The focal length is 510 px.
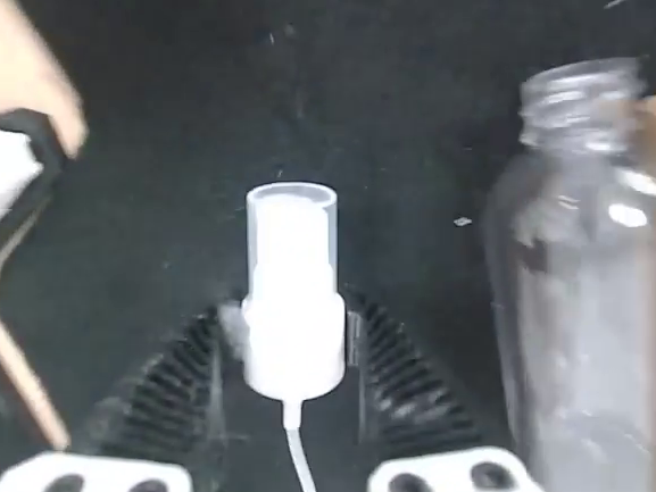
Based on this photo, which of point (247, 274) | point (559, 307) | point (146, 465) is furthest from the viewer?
point (247, 274)

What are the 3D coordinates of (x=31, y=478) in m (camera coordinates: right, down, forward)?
(-0.043, 0.034, 0.075)

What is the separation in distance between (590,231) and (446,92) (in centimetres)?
4.8

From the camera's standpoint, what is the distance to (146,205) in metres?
0.142

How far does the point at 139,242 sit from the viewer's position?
5.75 inches

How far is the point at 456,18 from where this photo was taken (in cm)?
12.2

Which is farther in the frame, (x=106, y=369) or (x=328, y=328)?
(x=106, y=369)

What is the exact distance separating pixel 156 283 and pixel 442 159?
8.9cm

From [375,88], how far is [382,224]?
0.037 m

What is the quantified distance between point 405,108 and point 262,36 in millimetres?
39

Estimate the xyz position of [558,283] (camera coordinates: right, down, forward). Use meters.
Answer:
(0.050, 0.008, 0.114)

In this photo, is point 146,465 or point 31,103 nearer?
point 146,465

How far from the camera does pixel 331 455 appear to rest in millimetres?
176

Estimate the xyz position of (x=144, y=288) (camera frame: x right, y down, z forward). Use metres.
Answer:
(-0.054, 0.012, 0.152)

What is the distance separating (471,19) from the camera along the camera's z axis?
0.122 metres

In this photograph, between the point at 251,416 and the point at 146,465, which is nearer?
the point at 146,465

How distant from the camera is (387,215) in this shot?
142mm

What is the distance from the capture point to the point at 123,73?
0.419 feet

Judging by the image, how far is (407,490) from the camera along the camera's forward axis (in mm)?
80

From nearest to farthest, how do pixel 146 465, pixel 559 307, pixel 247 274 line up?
pixel 146 465
pixel 559 307
pixel 247 274

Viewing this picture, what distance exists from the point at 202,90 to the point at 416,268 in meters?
0.076

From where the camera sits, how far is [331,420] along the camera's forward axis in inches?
6.70
